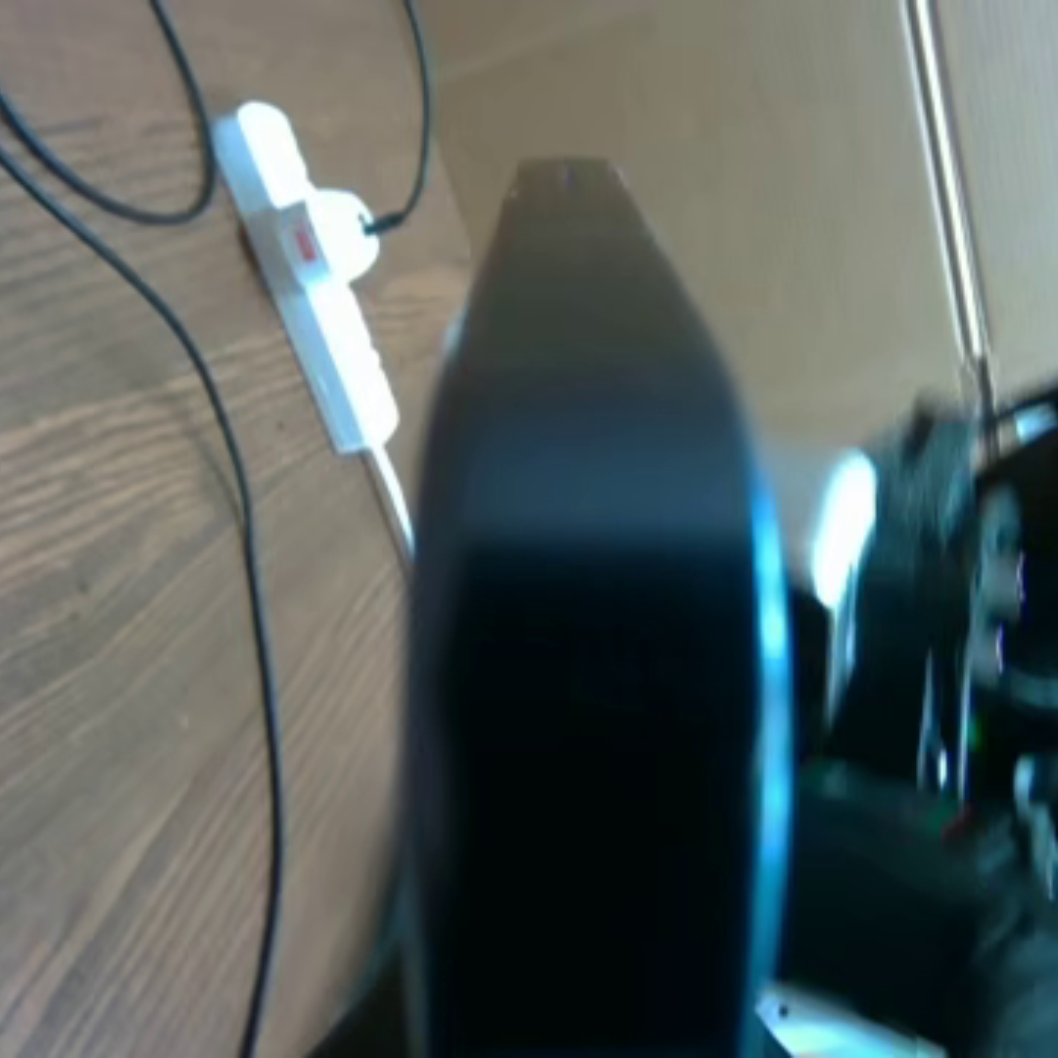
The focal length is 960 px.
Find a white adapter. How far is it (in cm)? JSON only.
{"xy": [312, 245], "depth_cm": 52.7}
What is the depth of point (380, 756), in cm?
56.7
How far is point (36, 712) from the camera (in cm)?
34.6
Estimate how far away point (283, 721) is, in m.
0.484
